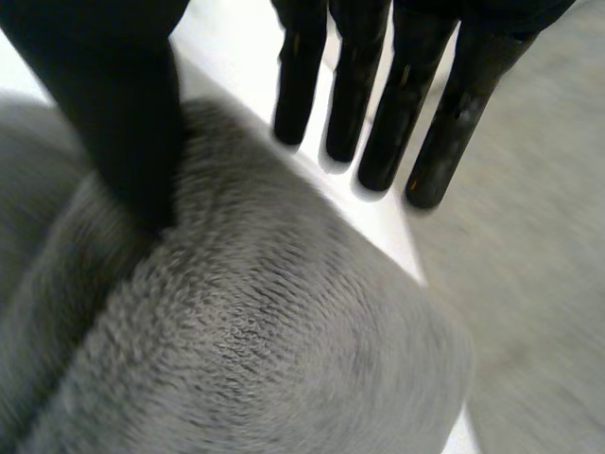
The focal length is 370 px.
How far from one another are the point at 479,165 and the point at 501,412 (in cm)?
44.4

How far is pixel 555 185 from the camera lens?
2.110 feet

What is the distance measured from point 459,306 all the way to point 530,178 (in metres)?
0.267

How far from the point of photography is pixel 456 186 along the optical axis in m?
0.754

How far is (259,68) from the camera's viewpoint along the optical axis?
1.500ft

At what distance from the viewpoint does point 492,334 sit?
62.2 centimetres

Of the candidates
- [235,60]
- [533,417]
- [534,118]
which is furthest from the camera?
[534,118]

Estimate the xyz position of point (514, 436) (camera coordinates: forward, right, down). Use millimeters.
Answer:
(557, 326, 321)

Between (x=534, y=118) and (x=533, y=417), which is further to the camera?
(x=534, y=118)

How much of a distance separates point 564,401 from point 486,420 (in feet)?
0.377

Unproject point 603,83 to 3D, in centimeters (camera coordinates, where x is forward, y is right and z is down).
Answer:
(65.4, 53.9, -24.8)

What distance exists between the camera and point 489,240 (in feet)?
2.225

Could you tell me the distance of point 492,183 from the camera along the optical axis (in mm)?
712

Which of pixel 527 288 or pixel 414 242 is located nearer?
pixel 527 288

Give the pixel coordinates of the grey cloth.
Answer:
(266, 323)

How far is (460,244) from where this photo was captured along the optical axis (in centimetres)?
70.7

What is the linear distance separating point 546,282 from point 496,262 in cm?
8.2

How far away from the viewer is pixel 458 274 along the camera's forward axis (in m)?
0.691
